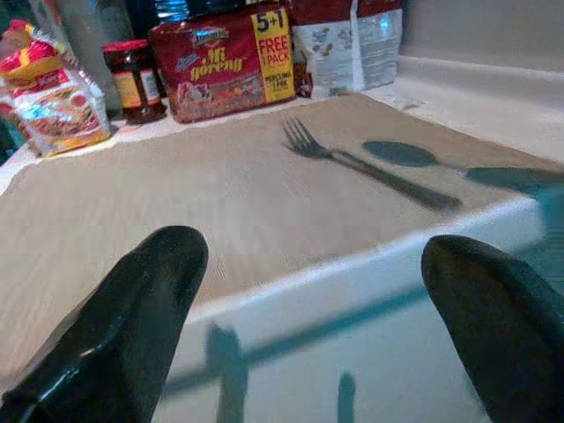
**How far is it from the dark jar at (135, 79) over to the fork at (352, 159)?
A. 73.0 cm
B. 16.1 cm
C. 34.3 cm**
C. 34.3 cm

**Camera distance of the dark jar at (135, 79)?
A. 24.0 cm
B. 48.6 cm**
B. 48.6 cm

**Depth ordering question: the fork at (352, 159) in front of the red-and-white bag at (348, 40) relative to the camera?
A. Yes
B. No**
A. Yes

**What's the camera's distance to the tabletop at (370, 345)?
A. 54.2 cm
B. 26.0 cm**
B. 26.0 cm

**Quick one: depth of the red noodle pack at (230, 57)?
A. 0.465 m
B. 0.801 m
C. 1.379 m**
A. 0.465 m

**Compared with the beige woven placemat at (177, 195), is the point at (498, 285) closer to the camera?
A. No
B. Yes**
B. Yes

